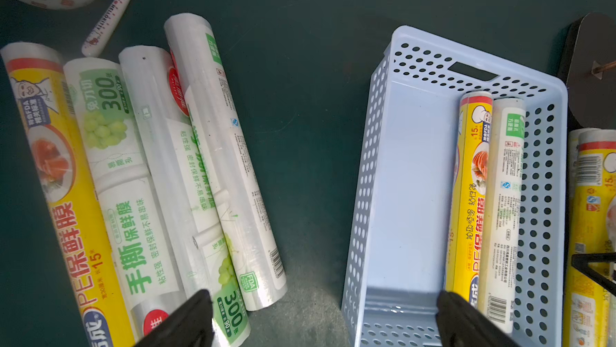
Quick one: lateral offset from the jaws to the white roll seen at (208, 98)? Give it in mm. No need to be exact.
Left: 125 millimeters
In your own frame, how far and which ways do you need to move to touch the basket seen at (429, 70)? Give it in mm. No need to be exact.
Right: 133 millimeters; up: 67 millimeters; forward: 269 millimeters
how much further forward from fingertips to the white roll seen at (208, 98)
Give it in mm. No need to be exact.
About 186 millimeters
